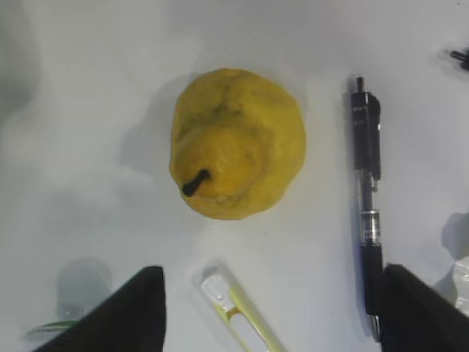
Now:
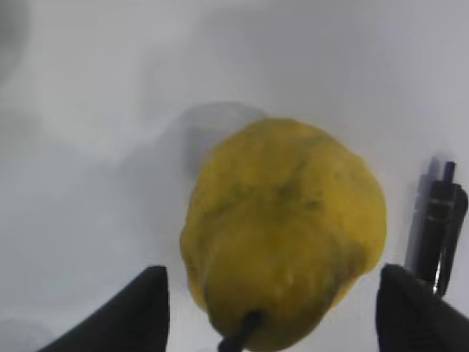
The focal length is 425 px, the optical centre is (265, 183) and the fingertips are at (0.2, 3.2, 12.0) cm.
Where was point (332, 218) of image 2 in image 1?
[252, 119]
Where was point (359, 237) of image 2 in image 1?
[277, 132]
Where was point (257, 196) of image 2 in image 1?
[202, 117]
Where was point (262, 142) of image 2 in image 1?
[202, 85]
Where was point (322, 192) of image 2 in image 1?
[242, 103]
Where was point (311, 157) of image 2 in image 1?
[233, 83]
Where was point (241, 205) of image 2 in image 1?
[194, 127]
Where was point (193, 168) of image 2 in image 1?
[170, 122]
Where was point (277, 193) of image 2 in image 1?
[214, 112]
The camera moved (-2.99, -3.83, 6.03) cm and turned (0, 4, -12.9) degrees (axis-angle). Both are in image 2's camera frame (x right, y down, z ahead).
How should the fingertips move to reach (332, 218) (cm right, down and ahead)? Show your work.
Same point in image 1: (252, 119)
Lens distortion: small
Without the rotation = (252, 119) rotated by (0, -4, 12.9) degrees = (237, 114)
Shift in y = 114 - 218 = -104 px
Pixels from centre = 114 - 183 = -69 px
Depth = (focal length * move down - pixels from centre * move ahead) / shift = (425 * (-3.83) - (-69) * 6.03) / (-104) = (-1627.75 - (-416.07)) / (-104) = -1211.68 / (-104) = 11.7 cm
Right of the camera = (x - centre x) * depth / focal length = (332 - 265) * 11.7 / 425 = 1.8 cm
Down from the camera = (y - centre y) * depth / focal length = (218 - 183) * 11.7 / 425 = 1.0 cm
From the fingertips = (right, down, depth) - fingertips = (1.8, 1.0, 11.7) - (0.2, 3.2, 12.0) = (1.6, -2.2, -0.3) cm
Between the fingers? no
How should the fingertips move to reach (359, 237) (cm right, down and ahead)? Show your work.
Same point in image 1: (277, 132)
Lens distortion: small
Without the rotation = (277, 132) rotated by (0, -4, 12.9) degrees = (259, 133)
Shift in y = 133 - 237 = -104 px
Pixels from centre = 133 - 183 = -50 px
Depth = (focal length * move down - pixels from centre * move ahead) / shift = (425 * (-3.83) - (-50) * 6.03) / (-104) = (-1627.75 - (-301.5)) / (-104) = -1326.25 / (-104) = 12.8 cm
Right of the camera = (x - centre x) * depth / focal length = (359 - 265) * 12.8 / 425 = 2.8 cm
Down from the camera = (y - centre y) * depth / focal length = (237 - 183) * 12.8 / 425 = 1.6 cm
From the fingertips = (right, down, depth) - fingertips = (2.8, 1.6, 12.8) - (0.2, 3.2, 12.0) = (2.6, -1.6, 0.8) cm
Between the fingers? maybe
